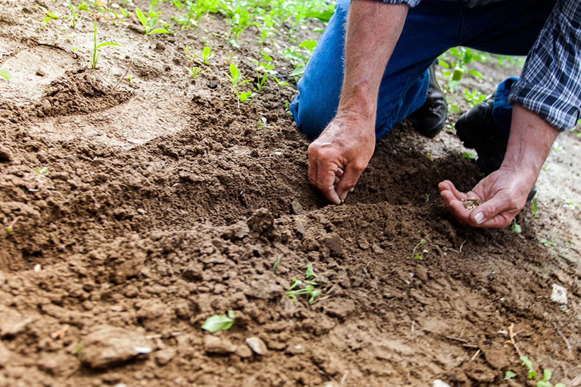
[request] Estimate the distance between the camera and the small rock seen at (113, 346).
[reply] 58 centimeters from the camera.
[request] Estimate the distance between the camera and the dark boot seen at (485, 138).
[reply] 103 centimeters from the camera.
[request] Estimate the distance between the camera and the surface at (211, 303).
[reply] 63 centimeters from the camera.
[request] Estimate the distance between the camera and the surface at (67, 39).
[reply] 92 centimeters from the camera.
